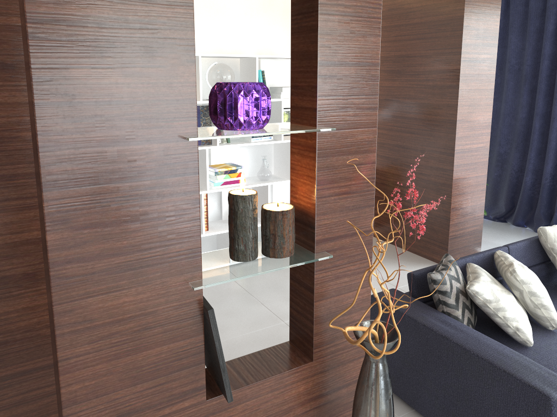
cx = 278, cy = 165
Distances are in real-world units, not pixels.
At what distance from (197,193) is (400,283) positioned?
3.30 meters

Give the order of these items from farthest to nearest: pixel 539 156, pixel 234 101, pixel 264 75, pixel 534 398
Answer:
pixel 539 156 > pixel 264 75 > pixel 534 398 > pixel 234 101

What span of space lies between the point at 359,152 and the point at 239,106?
0.32 m

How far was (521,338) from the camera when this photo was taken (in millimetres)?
2373

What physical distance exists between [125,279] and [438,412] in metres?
1.94

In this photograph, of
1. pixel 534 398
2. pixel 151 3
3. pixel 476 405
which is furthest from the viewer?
pixel 476 405

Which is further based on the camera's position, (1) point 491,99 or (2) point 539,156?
(2) point 539,156

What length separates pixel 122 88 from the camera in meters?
0.83

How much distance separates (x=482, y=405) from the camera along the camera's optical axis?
2017 mm

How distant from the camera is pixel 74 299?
842 mm

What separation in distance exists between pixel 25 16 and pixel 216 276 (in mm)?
578

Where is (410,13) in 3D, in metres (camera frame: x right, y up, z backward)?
(1.18, 1.36, -4.29)

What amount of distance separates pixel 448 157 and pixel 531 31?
1996mm

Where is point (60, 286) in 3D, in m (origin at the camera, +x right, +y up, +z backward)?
(-0.38, -0.21, -0.83)

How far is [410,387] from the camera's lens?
93.6 inches

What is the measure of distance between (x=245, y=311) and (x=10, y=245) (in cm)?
187

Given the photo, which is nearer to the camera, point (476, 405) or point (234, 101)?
point (234, 101)

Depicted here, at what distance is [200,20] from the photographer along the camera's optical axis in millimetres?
3918

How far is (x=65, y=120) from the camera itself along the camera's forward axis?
0.79m

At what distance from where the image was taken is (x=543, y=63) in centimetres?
490

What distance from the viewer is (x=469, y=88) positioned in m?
3.99

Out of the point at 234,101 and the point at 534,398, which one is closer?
the point at 234,101

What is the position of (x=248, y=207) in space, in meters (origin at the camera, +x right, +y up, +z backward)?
(-0.06, -0.09, -1.03)
